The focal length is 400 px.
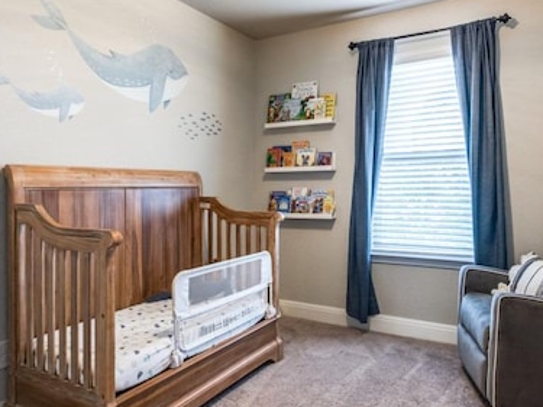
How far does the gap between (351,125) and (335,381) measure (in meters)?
1.88

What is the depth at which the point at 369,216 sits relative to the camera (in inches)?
118

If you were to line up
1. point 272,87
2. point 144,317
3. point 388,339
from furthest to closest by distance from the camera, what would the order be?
point 272,87
point 388,339
point 144,317

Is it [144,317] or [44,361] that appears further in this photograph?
[144,317]

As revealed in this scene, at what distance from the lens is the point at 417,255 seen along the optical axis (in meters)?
2.91

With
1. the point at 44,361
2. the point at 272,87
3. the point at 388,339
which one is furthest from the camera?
the point at 272,87

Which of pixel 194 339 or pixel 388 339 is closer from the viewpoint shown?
pixel 194 339

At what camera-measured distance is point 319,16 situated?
310 centimetres

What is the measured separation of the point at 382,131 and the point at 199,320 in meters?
1.92

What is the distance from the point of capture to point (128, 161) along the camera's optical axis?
8.38 ft

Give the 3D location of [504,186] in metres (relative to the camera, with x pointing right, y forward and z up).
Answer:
(1.53, 2.51, 0.11)

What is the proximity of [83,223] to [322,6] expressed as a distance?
7.28 ft

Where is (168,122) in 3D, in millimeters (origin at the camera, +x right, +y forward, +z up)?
(-706, 2819, 569)

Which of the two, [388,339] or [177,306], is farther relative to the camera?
[388,339]

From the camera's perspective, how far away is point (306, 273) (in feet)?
11.2

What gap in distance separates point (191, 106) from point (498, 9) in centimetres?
223

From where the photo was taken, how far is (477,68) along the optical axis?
2557 millimetres

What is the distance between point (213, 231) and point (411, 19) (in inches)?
84.3

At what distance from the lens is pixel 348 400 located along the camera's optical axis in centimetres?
209

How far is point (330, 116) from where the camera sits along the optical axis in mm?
3199

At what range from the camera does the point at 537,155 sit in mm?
2460

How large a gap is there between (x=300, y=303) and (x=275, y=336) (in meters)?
0.90

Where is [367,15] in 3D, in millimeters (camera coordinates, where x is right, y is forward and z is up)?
(754, 3031, 1471)
